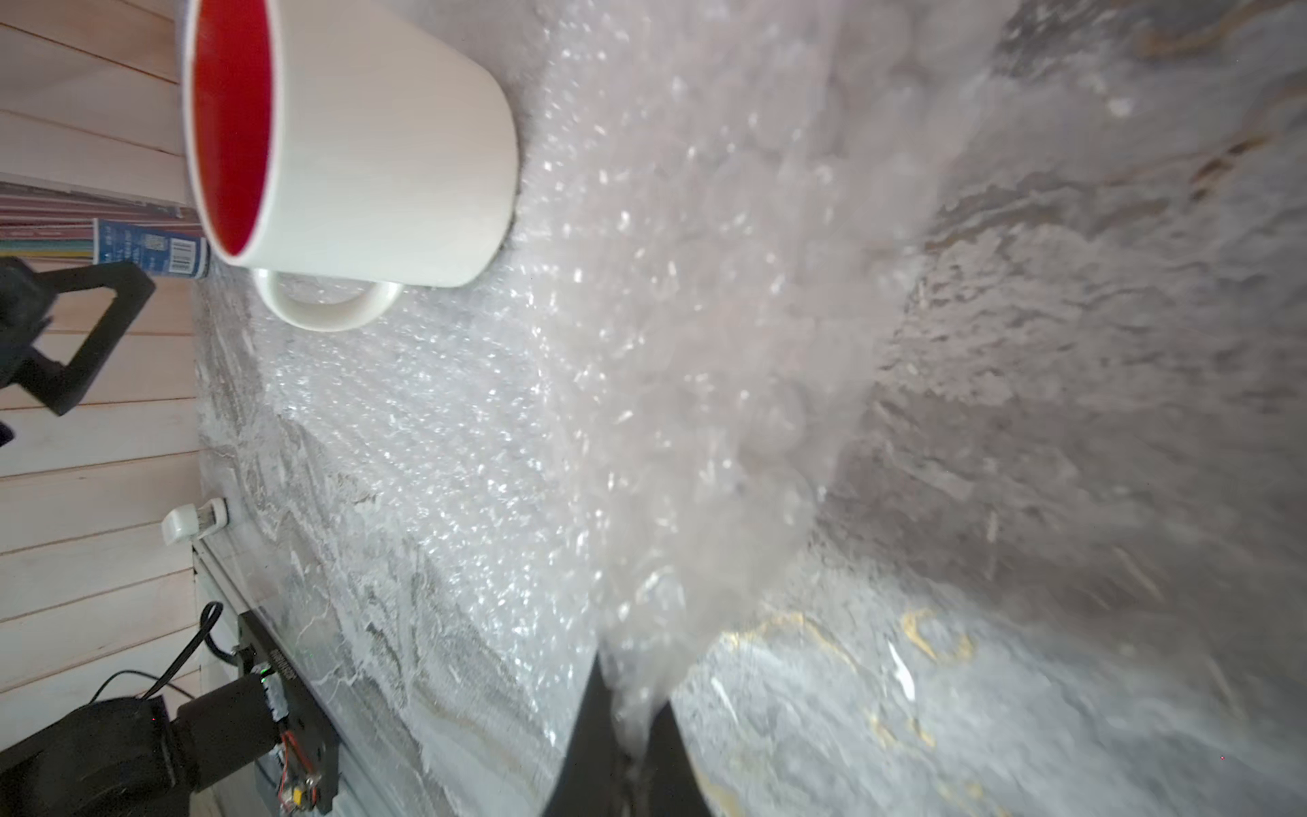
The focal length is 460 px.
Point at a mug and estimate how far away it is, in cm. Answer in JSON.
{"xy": [351, 137], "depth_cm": 12.8}
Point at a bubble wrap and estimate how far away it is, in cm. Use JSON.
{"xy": [487, 393], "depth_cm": 19.4}
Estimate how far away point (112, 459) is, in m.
0.491
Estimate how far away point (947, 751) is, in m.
0.113
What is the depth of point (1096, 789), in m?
0.097
